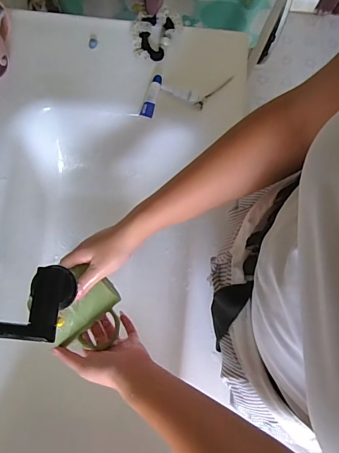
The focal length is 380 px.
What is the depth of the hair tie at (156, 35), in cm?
61.1
